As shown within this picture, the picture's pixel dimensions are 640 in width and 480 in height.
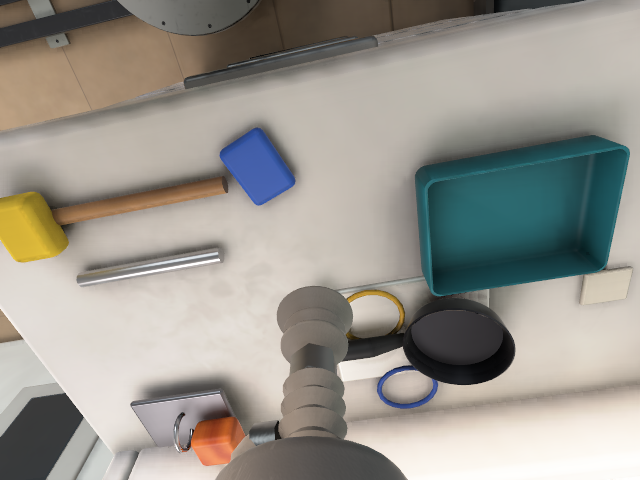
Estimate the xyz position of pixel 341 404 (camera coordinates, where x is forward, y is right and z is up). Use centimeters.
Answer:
(9.0, 0.5, -4.0)

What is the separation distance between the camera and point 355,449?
64mm

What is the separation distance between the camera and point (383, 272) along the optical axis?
0.39 m

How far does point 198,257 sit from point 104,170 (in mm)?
114

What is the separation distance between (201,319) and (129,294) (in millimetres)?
81

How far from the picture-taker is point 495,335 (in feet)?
1.29

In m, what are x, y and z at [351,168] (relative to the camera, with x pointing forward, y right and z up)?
(0.338, 0.028, 0.065)

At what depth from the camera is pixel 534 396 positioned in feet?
1.59

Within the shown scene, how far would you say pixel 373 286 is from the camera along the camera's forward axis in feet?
1.30

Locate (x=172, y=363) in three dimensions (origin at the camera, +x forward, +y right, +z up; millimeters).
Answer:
(455, -179, -150)

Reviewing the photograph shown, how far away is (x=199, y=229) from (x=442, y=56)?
0.26 metres

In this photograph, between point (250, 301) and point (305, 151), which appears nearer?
point (305, 151)

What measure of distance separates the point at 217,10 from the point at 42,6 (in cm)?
59.1

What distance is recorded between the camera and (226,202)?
353mm

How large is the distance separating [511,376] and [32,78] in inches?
57.53

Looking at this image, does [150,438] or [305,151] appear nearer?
[305,151]

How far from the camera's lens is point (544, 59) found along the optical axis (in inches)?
11.63

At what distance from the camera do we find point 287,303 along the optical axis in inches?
4.62

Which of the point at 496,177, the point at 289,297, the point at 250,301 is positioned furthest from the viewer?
the point at 250,301

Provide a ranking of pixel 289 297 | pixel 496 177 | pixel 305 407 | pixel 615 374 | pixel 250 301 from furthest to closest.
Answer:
1. pixel 615 374
2. pixel 250 301
3. pixel 496 177
4. pixel 289 297
5. pixel 305 407

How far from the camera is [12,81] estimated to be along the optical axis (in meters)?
1.14

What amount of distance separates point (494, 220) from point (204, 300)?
1.017 ft

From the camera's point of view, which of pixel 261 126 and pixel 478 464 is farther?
pixel 478 464
